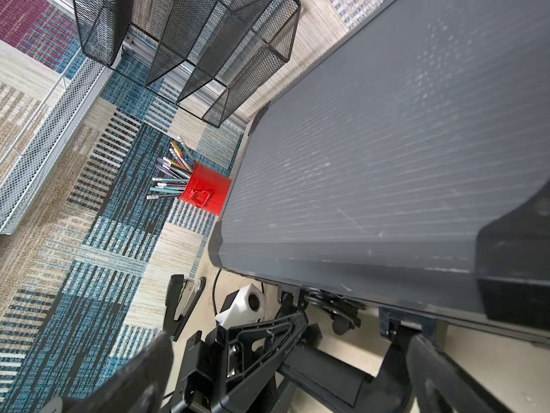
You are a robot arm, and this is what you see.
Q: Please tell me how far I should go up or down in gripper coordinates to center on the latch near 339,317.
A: It's 8.0 cm down.
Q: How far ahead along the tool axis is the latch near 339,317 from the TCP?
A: Around 8.8 cm forward.
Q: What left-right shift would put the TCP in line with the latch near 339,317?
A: Around 4.0 cm right.
